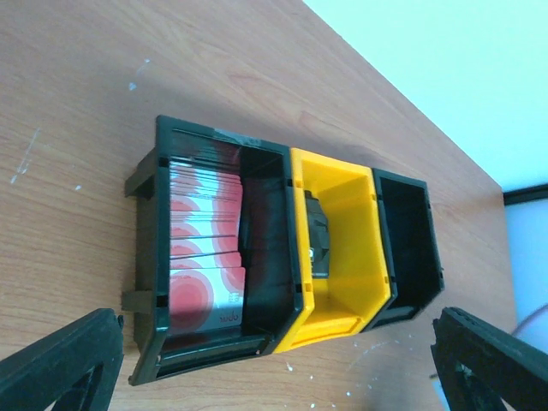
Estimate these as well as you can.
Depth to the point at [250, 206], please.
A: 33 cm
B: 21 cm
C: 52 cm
A
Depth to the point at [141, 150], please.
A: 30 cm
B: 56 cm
A
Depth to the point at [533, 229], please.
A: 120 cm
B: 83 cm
B
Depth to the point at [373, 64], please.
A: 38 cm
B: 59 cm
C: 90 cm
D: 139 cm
B
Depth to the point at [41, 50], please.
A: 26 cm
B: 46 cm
A
